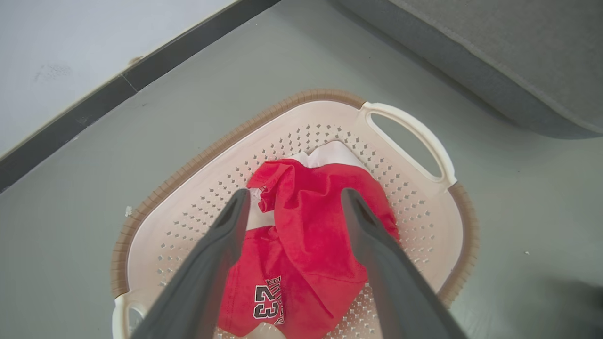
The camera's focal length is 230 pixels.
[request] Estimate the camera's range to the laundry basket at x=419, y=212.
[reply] roughly 9.0 in
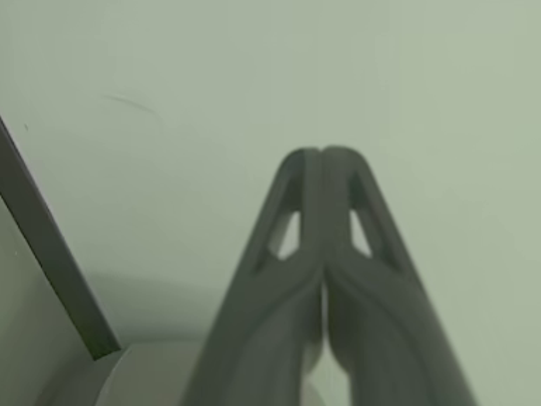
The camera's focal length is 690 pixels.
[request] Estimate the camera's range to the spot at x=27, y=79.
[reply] roughly 26.5 in
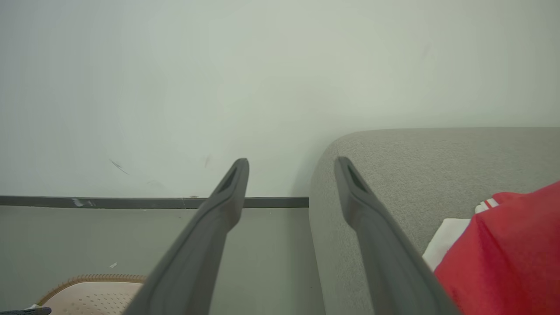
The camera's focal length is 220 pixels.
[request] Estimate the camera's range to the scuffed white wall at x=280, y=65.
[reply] roughly 17.8 in
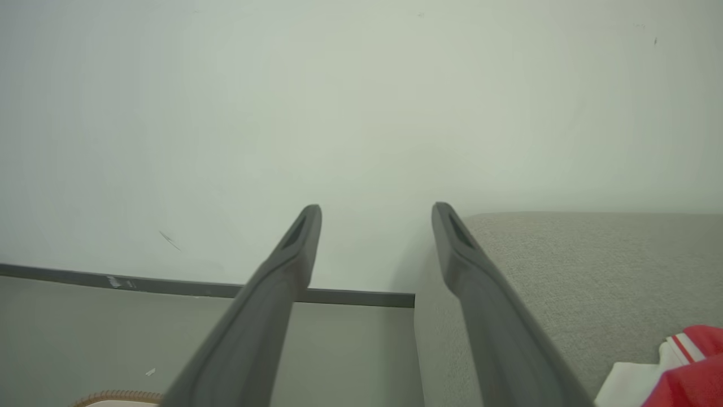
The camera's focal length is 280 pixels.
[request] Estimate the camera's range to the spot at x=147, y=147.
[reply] roughly 19.6 in
